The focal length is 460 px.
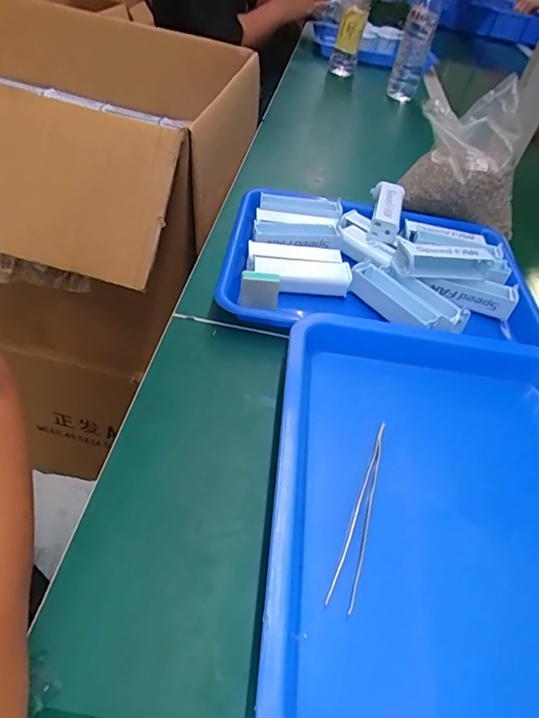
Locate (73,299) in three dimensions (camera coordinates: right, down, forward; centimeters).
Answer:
(-28.3, -8.6, 66.6)

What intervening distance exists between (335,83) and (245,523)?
3.984 feet

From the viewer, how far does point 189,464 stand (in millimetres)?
335

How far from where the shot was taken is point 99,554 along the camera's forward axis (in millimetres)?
285

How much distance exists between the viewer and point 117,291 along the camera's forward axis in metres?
0.663

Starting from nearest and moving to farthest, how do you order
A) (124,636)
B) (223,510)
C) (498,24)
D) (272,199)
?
(124,636)
(223,510)
(272,199)
(498,24)

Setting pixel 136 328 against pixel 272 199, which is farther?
pixel 136 328

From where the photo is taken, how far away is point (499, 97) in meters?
0.624

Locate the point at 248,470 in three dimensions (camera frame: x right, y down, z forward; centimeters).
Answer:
(-1.5, 8.2, 34.0)

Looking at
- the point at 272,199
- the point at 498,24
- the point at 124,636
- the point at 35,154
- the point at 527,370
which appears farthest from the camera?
the point at 498,24

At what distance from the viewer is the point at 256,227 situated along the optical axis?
51.8 centimetres

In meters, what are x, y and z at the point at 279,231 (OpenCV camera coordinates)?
(0.011, -0.145, 0.521)

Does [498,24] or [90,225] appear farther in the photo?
[498,24]

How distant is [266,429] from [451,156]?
0.483m

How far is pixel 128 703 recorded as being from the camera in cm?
23.7

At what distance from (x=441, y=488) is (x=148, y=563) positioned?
271 mm

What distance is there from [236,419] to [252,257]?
194 mm

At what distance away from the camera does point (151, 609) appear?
10.61 inches

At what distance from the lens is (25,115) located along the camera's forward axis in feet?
1.635

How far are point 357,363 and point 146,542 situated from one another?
240 millimetres

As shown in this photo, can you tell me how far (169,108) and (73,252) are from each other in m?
0.288

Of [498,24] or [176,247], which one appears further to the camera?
[498,24]

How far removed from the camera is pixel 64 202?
0.509 m
